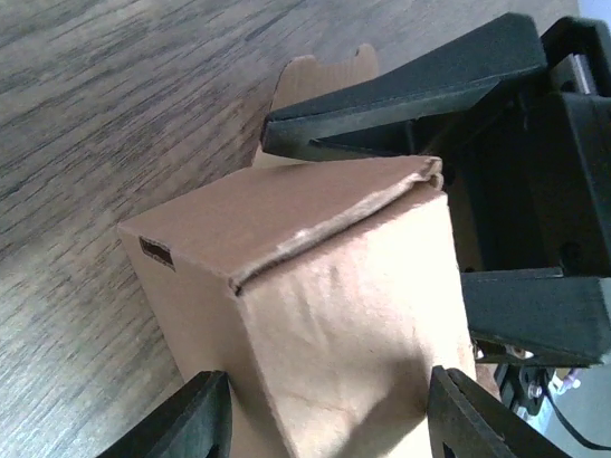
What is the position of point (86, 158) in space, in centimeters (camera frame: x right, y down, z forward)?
(-6.7, -2.2, 13.6)

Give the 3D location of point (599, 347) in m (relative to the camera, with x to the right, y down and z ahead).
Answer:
(0.067, 0.027, 0.095)

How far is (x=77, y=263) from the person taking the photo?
135mm

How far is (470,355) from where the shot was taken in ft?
0.332

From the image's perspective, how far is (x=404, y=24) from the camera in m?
0.244

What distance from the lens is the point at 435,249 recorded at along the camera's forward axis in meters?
0.091

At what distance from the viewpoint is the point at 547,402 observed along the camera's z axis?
412mm

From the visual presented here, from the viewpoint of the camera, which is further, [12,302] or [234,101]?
[234,101]

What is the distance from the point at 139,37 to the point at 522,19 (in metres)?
0.118

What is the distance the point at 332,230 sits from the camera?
79 mm

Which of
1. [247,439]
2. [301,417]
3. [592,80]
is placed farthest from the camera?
[592,80]

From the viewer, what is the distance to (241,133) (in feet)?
0.570

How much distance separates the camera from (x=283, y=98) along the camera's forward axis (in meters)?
0.187

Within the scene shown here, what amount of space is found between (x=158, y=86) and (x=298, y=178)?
0.228 feet

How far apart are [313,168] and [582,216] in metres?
0.071

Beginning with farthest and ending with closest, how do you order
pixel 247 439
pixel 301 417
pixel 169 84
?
1. pixel 169 84
2. pixel 247 439
3. pixel 301 417

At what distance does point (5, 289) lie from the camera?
0.123 m

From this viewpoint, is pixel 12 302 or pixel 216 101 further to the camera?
pixel 216 101

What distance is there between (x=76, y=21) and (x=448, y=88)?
0.363 ft

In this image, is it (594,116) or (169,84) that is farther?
(169,84)

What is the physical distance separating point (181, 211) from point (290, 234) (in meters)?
0.061

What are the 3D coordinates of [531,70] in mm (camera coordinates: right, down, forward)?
(61, -43, 116)

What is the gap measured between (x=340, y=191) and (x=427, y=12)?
0.216 meters
